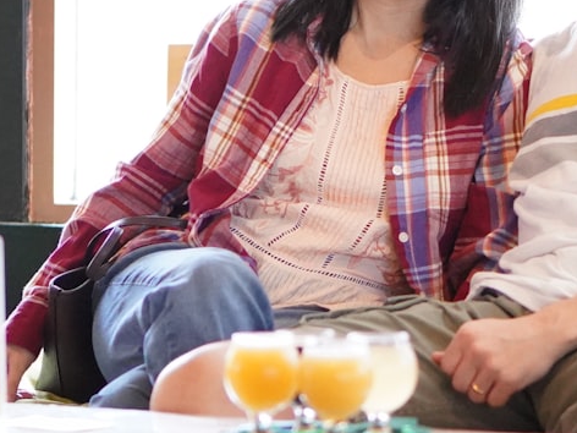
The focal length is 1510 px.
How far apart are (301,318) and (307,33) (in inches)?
21.4

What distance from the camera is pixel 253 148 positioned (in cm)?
244

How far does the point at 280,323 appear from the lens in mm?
2284

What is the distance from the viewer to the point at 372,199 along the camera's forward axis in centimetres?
237

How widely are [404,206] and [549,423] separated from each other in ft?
1.58

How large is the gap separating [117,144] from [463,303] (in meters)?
1.58

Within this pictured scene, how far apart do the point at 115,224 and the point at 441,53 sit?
0.60m

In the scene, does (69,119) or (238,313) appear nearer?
(238,313)

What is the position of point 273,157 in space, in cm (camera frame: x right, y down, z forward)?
(-2, -10, 242)

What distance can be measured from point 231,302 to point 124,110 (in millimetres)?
1487

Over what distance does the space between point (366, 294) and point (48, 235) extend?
1299mm

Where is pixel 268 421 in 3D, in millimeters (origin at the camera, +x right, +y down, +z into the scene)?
(-21, 216, 1602)

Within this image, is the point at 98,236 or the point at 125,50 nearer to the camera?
the point at 98,236

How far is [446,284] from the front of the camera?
7.89 ft

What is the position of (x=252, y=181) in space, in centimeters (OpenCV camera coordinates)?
(-6, -6, 242)

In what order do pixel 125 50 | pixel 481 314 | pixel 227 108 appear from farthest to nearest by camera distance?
pixel 125 50, pixel 227 108, pixel 481 314

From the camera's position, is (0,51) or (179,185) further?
(0,51)

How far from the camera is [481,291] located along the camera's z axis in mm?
2190

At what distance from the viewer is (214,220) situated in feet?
8.02

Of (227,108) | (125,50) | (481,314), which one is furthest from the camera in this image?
(125,50)

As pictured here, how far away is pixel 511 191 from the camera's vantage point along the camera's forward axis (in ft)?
7.52

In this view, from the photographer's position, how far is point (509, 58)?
2.45 meters

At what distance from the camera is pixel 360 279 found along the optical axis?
2.36m
